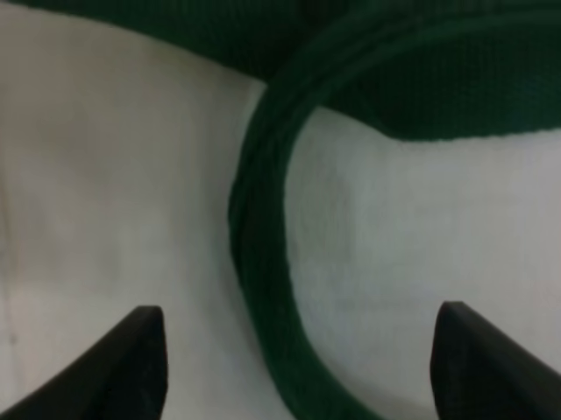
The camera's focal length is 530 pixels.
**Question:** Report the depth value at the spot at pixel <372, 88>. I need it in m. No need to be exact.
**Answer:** Roughly 0.17 meters.

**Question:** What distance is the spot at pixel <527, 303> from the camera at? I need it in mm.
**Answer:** Roughly 197 millimeters.

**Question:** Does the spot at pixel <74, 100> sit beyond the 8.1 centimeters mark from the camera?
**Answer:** Yes.

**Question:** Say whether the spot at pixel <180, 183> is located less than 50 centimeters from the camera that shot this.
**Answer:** Yes.

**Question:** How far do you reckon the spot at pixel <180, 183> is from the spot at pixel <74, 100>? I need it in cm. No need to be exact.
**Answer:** Roughly 4 centimeters.

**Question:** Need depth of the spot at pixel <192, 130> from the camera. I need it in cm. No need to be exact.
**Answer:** Roughly 18 centimeters.

